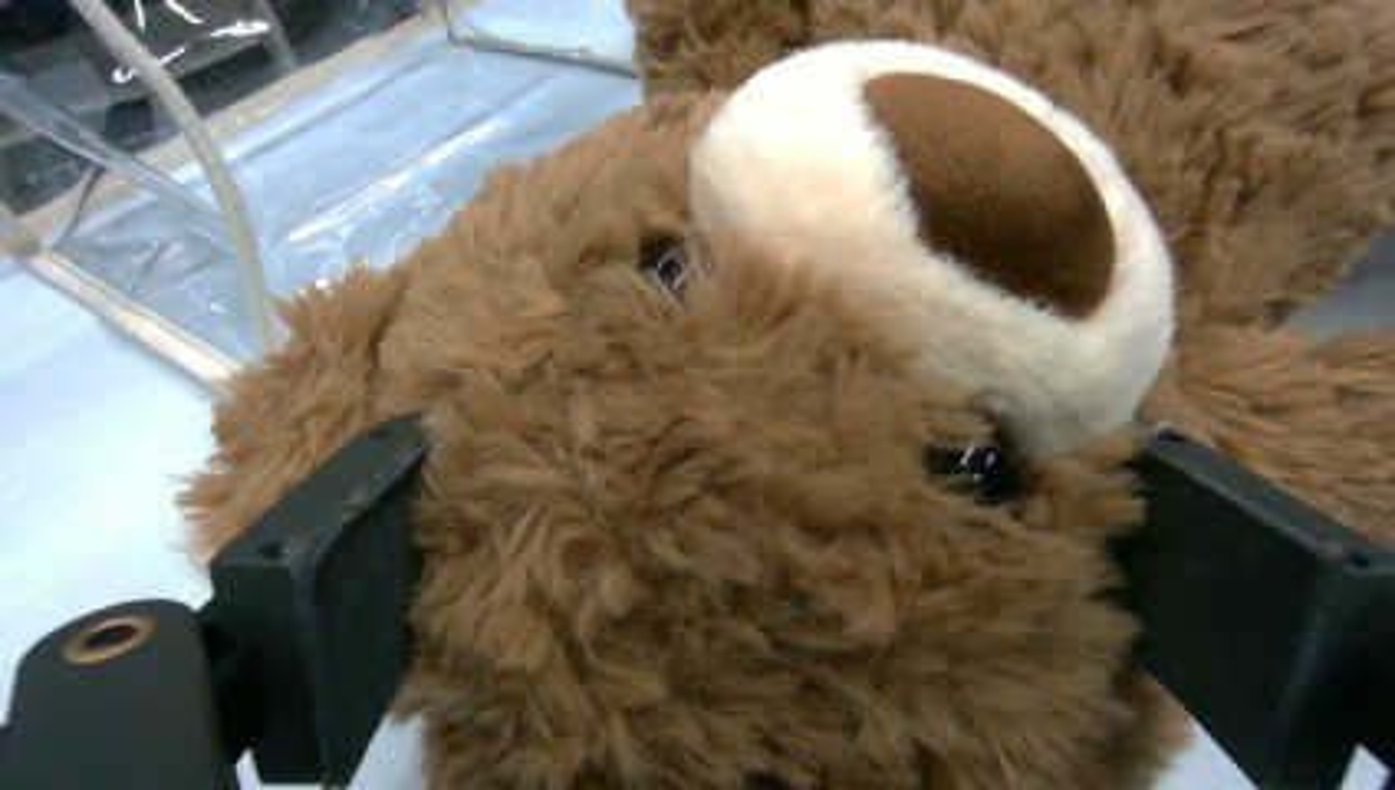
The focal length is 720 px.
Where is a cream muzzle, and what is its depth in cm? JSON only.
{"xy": [936, 232], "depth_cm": 7.4}
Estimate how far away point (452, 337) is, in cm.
8.7
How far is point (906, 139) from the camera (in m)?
0.077
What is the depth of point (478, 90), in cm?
36.7
